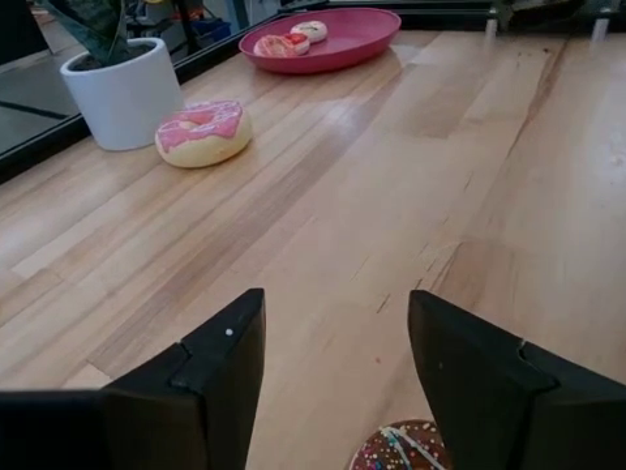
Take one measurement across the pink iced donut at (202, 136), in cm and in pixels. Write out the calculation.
Actual size ≈ 7.7 cm
Edges: (157, 143), (249, 125)
Size in the image = √((249 - 157)² + (143 - 125)²) = 94 px
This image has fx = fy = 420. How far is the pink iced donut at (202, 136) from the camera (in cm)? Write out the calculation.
Distance from the camera = focal length × actual size / size in the image = 420 × 7.7 / 94 = 34.4 cm
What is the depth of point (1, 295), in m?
0.262
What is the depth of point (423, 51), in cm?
48.5
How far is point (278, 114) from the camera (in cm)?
41.0
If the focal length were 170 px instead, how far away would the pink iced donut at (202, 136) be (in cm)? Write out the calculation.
Distance from the camera = focal length × actual size / size in the image = 170 × 7.7 / 94 = 13.9 cm
